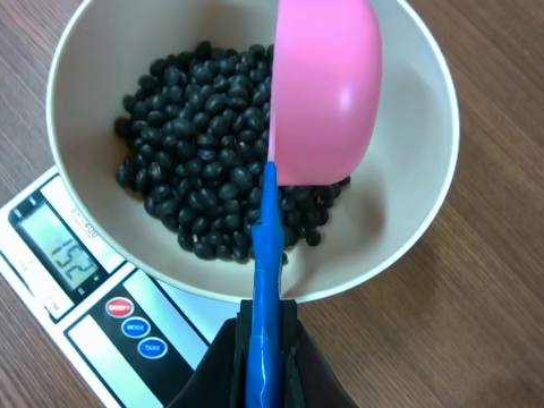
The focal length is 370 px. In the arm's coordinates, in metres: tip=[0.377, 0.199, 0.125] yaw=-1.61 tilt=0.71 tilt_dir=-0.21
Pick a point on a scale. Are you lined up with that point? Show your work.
Scale: pixel (132, 329)
Going straight down, the gripper lands at: (265, 338)
Gap right in the picture ≈ -0.057 m
Gap up in the picture ≈ -0.004 m
Picture right, in the arm's axes = (cos(yaw), sin(yaw)) = (cos(-1.61), sin(-1.61)) = (-0.039, -0.999)
Picture up, in the arm's axes = (-sin(yaw), cos(yaw)) = (0.999, -0.039)
Move = gap right × picture right + gap up × picture up = -0.057 × (-0.039, -0.999) + (-0.004) × (0.999, -0.039) = (-0.002, 0.057) m
New position = tip + move = (0.377, 0.199) + (-0.002, 0.057) = (0.375, 0.256) m
Distance to move = √((-0.002)² + 0.057²) = 0.057 m
Lined up (within 0.02 m)? 0.057 ≥ 0.02, so no
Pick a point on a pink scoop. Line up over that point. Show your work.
Pink scoop: pixel (329, 49)
Going straight down, the gripper lands at: (265, 338)
Gap right in the picture ≈ 0.017 m
Gap up in the picture ≈ 0.081 m
Picture right, in the arm's axes = (cos(yaw), sin(yaw)) = (cos(-1.61), sin(-1.61)) = (-0.039, -0.999)
Picture up, in the arm's axes = (-sin(yaw), cos(yaw)) = (0.999, -0.039)
Move = gap right × picture right + gap up × picture up = 0.017 × (-0.039, -0.999) + 0.081 × (0.999, -0.039) = (0.080, -0.020) m
New position = tip + move = (0.377, 0.199) + (0.080, -0.020) = (0.457, 0.179) m
Distance to move = √(0.080² + (-0.020)²) = 0.082 m
Lined up before moving (within 0.02 m)? 0.082 ≥ 0.02, so no
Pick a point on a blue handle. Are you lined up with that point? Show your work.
Blue handle: pixel (265, 295)
Going straight down, the gripper lands at: (265, 338)
Gap right in the picture ≈ -0.002 m
Gap up in the picture ≈ 0.011 m
Picture right, in the arm's axes = (cos(yaw), sin(yaw)) = (cos(-1.61), sin(-1.61)) = (-0.039, -0.999)
Picture up, in the arm's axes = (-sin(yaw), cos(yaw)) = (0.999, -0.039)
Move = gap right × picture right + gap up × picture up = -0.002 × (-0.039, -0.999) + 0.011 × (0.999, -0.039) = (0.011, 0.002) m
New position = tip + move = (0.377, 0.199) + (0.011, 0.002) = (0.388, 0.201) m
Distance to move = √(0.011² + 0.002²) = 0.011 m
Lined up (within 0.02 m)? 0.011 < 0.02, so yes
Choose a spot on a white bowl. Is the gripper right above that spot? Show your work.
White bowl: pixel (122, 33)
Going straight down, the gripper lands at: (265, 338)
Gap right in the picture ≈ -0.061 m
Gap up in the picture ≈ 0.130 m
Picture right, in the arm's axes = (cos(yaw), sin(yaw)) = (cos(-1.61), sin(-1.61)) = (-0.039, -0.999)
Picture up, in the arm's axes = (-sin(yaw), cos(yaw)) = (0.999, -0.039)
Move = gap right × picture right + gap up × picture up = -0.061 × (-0.039, -0.999) + 0.130 × (0.999, -0.039) = (0.132, 0.056) m
New position = tip + move = (0.377, 0.199) + (0.132, 0.056) = (0.509, 0.255) m
Distance to move = √(0.132² + 0.056²) = 0.143 m
Lined up (within 0.02 m)? 0.143 ≥ 0.02, so no
